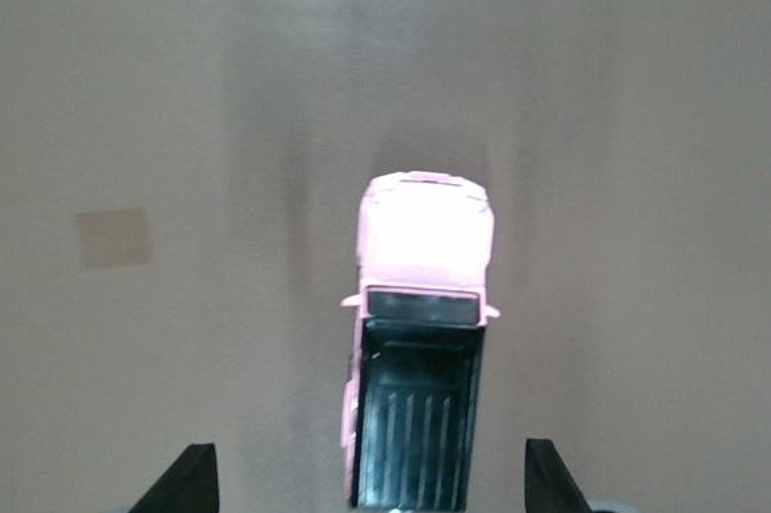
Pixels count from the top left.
Which direction, left or right, aligns the end effector with the jeep at x=425, y=332? right
